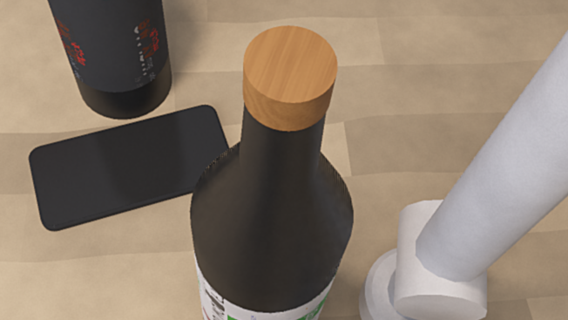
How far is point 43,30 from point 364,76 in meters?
0.28

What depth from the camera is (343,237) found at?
0.31 metres

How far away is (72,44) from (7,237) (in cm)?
14.8

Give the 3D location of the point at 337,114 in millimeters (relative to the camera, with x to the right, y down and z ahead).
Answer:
(44, -37, 565)

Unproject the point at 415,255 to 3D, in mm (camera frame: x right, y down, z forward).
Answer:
(75, 54, 391)

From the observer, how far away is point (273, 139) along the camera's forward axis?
0.23 metres

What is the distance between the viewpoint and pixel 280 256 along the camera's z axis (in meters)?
0.29

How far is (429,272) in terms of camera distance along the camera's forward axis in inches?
14.98

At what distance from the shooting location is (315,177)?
0.27 metres

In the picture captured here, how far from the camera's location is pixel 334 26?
23.95 inches

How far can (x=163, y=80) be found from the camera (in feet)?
1.77

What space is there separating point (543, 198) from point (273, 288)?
0.12 metres

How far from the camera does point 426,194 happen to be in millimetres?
535

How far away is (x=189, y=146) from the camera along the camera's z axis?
53.2 cm

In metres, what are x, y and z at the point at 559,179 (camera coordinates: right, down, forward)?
(0.106, 0.007, 0.263)
